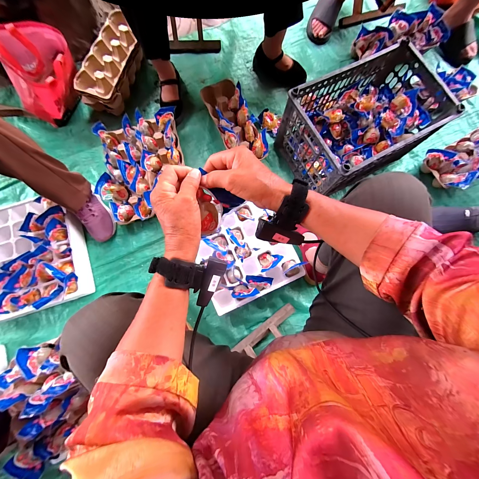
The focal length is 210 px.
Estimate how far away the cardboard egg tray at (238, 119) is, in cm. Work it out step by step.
Edge pixels: (221, 80), (258, 158)
Actual size ≈ 35.0 cm
Size in pixels = √((258 - 221)² + (158 - 80)²) = 86 px
Distance from the camera = focal length · actual size / size in pixels = 210 · 35.0 / 86 = 85.5 cm
